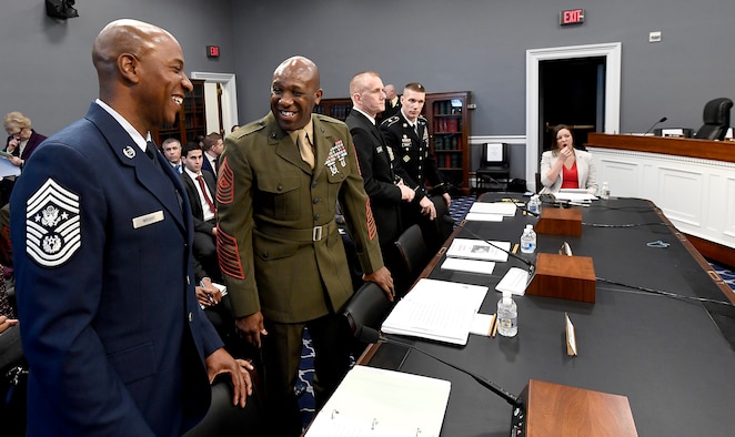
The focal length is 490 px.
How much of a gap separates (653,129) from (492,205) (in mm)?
4913

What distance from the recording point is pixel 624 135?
213 inches

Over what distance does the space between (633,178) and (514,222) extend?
3.02m

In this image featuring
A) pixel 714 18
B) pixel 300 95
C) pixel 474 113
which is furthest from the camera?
pixel 474 113

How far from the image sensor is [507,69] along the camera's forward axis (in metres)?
7.75

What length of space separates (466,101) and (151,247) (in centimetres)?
737

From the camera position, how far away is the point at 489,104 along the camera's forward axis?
7961 mm

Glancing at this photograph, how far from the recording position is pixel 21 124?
5590 millimetres

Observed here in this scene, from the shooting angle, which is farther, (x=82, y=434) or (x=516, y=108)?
(x=516, y=108)

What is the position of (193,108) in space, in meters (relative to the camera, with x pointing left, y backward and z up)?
(2.94, -8.27, 1.87)

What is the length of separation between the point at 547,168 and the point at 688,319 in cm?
292

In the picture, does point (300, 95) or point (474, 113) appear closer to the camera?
point (300, 95)

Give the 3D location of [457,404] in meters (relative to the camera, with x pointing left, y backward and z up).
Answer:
(-0.22, -1.17, -0.45)

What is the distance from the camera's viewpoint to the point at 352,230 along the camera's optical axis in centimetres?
204

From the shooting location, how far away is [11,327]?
1.70 meters

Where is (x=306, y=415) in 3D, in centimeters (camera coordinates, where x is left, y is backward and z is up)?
(29, -233, -94)

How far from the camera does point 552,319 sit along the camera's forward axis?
1632 millimetres

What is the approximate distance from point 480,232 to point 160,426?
209 cm

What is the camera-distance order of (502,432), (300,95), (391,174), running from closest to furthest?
(502,432), (300,95), (391,174)

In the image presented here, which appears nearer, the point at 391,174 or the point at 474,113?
the point at 391,174

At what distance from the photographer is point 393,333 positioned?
155cm

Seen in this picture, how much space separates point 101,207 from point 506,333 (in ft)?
3.85

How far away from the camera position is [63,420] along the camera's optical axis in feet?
2.94
